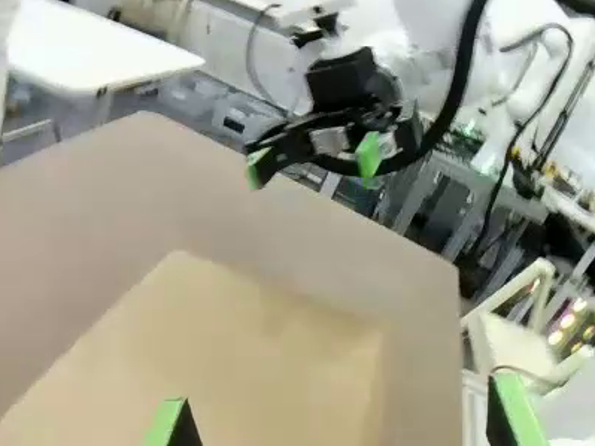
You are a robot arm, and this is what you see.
Distance of the spot at (348, 96) from the lens?
(a) 38.1 inches (b) 18.2 inches
Answer: b
What's the z-distance of the spot at (497, 237) from the camera?
(a) 204.9 inches (b) 96.2 inches
Answer: b
From where this photo was taken, how far away is the spot at (52, 242)?
(a) 19.7 inches (b) 9.9 inches
Answer: a
please estimate depth for the spot at (533, 85)
(a) 81.8 inches (b) 163.8 inches
Answer: a
Next, the distance between the spot at (497, 237) and the spot at (582, 388).
(a) 125.4 inches (b) 72.6 inches (c) 42.1 inches
Answer: b
The spot at (228, 313) is how far from the camera?
(a) 28.5 inches (b) 15.0 inches
Answer: b
Estimate, in the real 3D scene, the distance from the spot at (348, 96) to the spot at (52, 242).
(a) 18.5 inches (b) 41.0 inches (c) 27.5 inches (d) 12.4 inches
Answer: d
